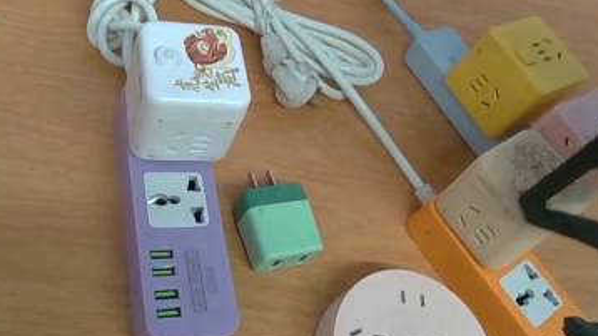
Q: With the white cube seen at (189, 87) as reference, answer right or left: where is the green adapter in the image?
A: Right
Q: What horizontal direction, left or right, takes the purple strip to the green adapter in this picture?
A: Right
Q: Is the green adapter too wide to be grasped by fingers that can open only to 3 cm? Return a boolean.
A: True
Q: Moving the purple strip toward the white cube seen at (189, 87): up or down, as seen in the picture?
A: Up
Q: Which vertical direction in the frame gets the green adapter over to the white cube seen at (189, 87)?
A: Up
